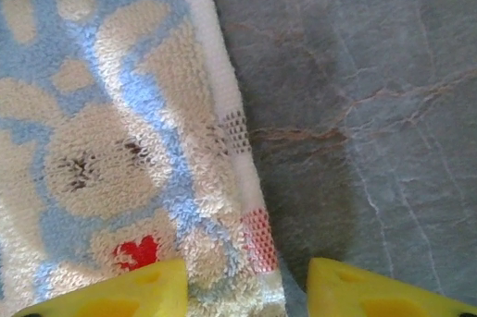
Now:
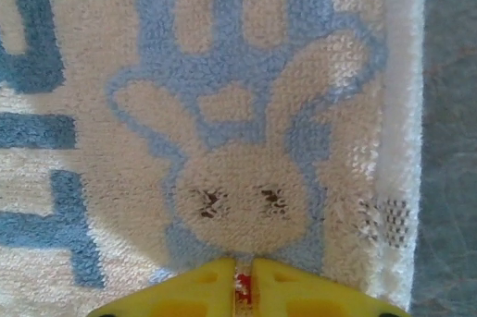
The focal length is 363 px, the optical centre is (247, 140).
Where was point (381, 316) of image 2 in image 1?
on the gripper
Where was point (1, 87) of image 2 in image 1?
out of view
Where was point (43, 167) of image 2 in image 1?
out of view
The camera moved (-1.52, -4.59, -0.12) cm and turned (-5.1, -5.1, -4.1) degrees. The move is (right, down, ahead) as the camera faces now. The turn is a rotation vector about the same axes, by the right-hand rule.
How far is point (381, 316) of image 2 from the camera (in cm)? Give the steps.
Same point in image 1: it moves with the camera, so can't triangulate
Depth ≈ 6.3 cm
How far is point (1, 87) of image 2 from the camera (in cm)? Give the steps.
Same point in image 1: out of view, so can't triangulate
Depth ≈ 9.2 cm
